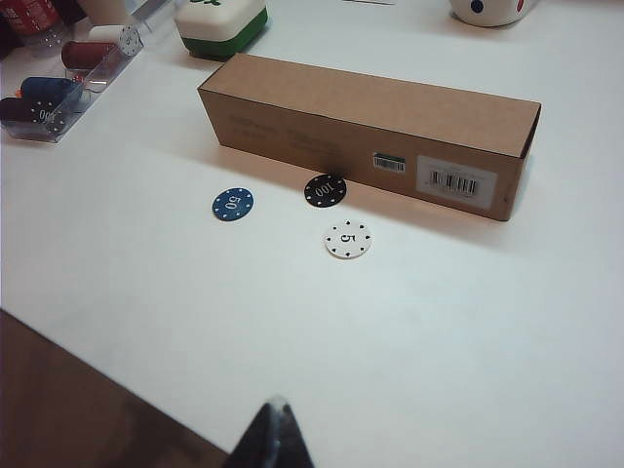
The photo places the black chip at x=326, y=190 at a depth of 40.3cm.
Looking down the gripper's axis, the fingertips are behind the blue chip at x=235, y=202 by 30.2cm.
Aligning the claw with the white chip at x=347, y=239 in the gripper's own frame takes 2.9cm to the right and 11.4cm down.
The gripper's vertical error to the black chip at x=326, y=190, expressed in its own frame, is 9.6cm down.
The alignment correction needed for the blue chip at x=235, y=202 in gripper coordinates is 7.4cm to the left and 10.9cm down.
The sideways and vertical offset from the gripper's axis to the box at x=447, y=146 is 9.8cm to the right and 3.5cm down.
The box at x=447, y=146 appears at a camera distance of 32.5cm.
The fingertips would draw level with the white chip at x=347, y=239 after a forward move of 24.7cm.
